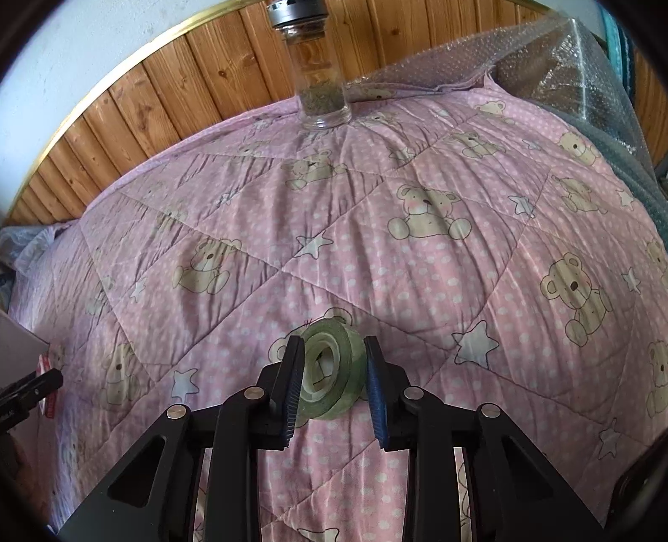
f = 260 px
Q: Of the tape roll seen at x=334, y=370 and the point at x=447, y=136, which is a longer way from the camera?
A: point at x=447, y=136
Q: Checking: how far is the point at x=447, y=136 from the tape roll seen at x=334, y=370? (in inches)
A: 10.3
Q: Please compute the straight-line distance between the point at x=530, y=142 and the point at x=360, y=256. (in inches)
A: 10.4
